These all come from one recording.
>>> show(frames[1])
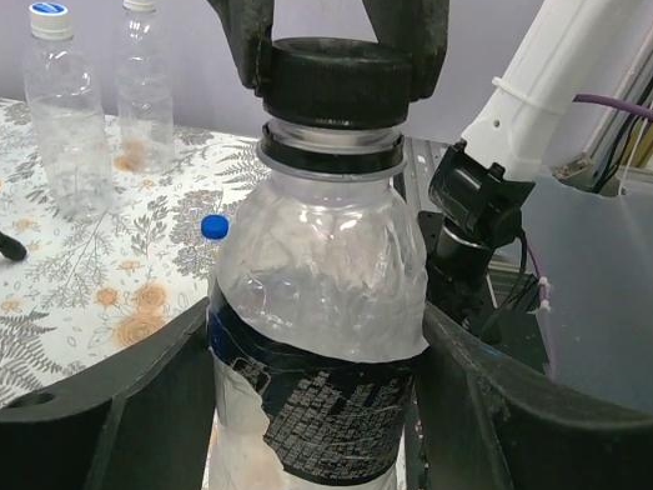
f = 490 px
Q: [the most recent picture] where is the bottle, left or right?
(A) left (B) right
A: (A) left
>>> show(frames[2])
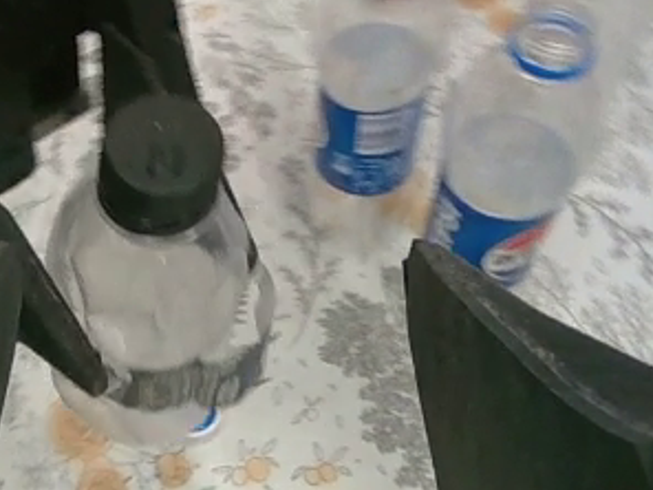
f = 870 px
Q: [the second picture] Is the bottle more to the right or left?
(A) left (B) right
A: (A) left
